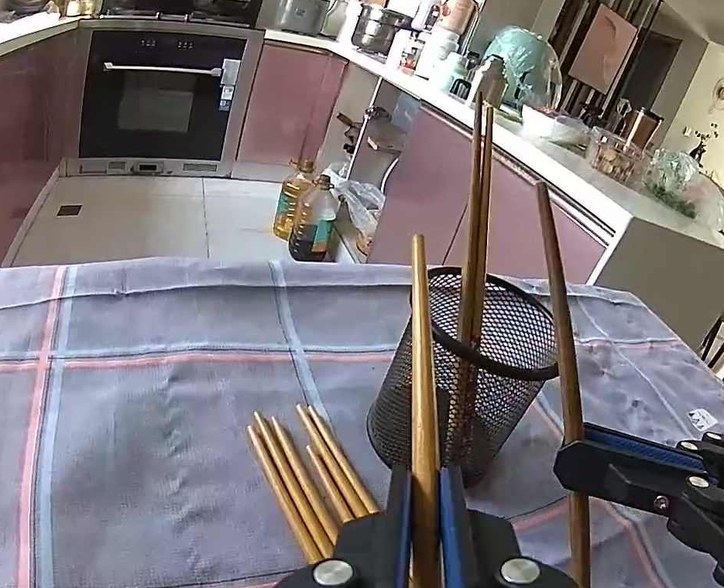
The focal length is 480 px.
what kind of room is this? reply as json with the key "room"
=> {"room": "kitchen"}
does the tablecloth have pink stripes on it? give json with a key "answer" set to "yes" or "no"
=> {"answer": "yes"}
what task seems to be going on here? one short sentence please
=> the grippers seem to be putting chopsticks into a black mesh holder.
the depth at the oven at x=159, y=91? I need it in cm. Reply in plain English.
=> Maybe 195.6 cm.
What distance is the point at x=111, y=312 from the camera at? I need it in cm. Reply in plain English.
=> The point at x=111, y=312 sits about 28.8 cm away.
